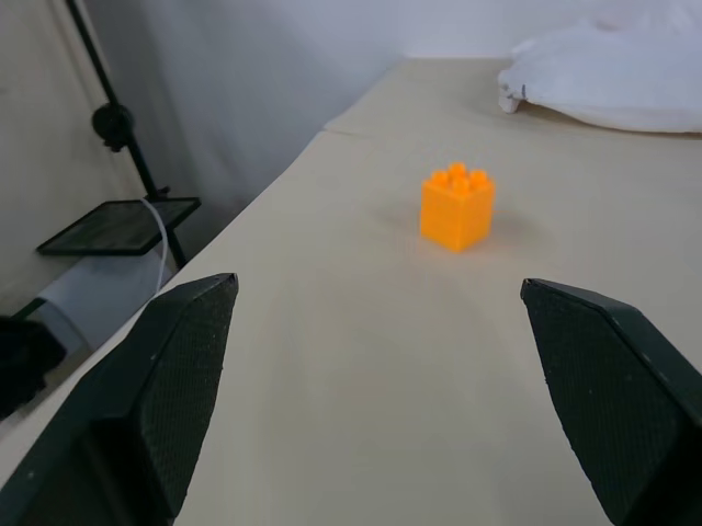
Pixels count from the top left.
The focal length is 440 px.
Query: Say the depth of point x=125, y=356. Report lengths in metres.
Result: Its depth is about 0.064 m.
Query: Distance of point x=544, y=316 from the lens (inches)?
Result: 3.7 in from the camera.
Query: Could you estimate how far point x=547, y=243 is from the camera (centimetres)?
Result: Maybe 27.3 cm.
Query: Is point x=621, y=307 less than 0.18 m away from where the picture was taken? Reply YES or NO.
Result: YES
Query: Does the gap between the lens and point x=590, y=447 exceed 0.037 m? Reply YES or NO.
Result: YES
